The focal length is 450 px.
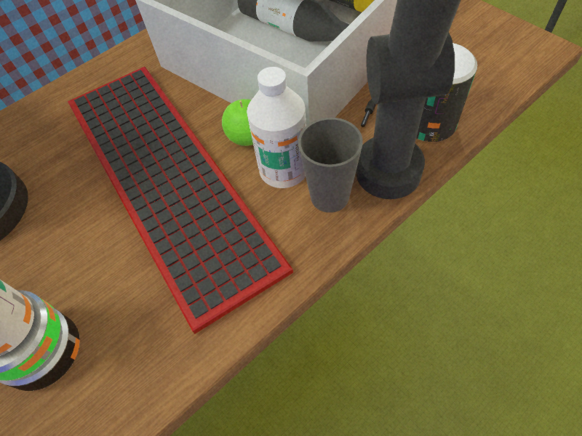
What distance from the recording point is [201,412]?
48.57 inches

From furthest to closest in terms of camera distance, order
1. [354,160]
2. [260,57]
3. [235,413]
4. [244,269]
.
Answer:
[235,413] > [260,57] > [244,269] > [354,160]

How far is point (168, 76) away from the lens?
72.9cm

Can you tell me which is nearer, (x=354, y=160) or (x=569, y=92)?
(x=354, y=160)

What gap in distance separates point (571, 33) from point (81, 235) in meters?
2.136

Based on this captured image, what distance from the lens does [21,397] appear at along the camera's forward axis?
0.480 metres

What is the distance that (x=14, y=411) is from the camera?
1.550 ft

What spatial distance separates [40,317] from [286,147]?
314 mm

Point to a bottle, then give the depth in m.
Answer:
(277, 129), 0.505 m

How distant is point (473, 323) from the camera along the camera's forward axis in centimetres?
131.0

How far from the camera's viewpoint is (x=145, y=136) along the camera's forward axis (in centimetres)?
64.1

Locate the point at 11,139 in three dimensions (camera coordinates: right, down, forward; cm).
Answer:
(-41.8, -11.7, 67.9)

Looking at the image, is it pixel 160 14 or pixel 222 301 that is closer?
pixel 222 301

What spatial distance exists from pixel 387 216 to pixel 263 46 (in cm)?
37.3

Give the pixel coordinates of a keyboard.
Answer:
[178, 200]

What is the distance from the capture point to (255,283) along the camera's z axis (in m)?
0.515

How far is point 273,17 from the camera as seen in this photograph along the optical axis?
0.730 metres

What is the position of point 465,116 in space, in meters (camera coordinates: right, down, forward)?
(0.247, -0.143, 0.642)

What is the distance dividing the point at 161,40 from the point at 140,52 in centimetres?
10.3

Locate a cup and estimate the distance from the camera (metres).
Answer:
(329, 150), 0.550 metres
